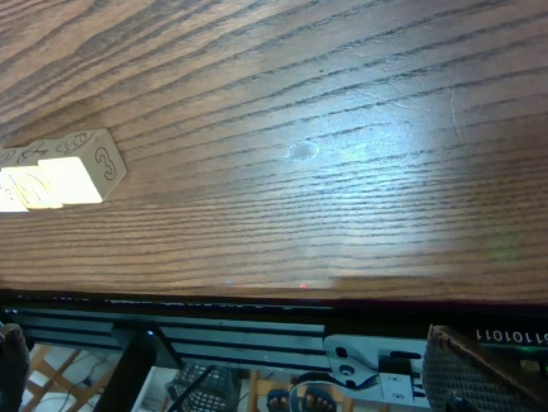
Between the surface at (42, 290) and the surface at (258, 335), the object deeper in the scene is the surface at (42, 290).
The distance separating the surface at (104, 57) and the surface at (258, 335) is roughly 19.6 centimeters.
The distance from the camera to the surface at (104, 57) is 19.0 centimeters.
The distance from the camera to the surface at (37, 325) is 35.9 centimeters.
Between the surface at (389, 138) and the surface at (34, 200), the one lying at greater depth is the surface at (34, 200).
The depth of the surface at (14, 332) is 8.5 centimeters.
